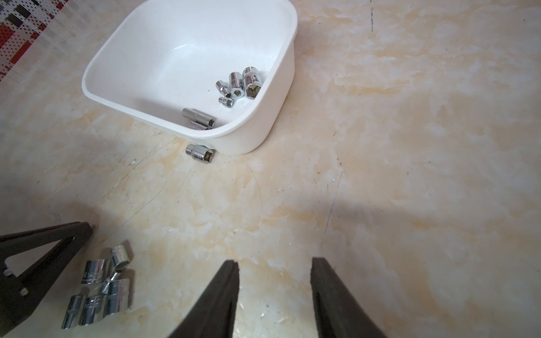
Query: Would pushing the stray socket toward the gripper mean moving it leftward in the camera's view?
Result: No.
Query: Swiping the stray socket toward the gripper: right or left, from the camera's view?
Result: Right.
